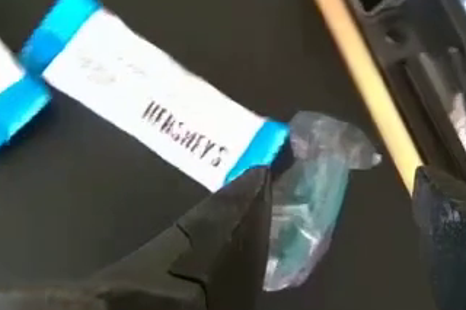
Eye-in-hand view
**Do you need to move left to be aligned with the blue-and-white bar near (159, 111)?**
yes

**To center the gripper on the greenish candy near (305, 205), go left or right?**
left

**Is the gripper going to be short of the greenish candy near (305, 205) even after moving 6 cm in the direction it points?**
no

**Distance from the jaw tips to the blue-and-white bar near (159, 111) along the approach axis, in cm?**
about 5.2 cm

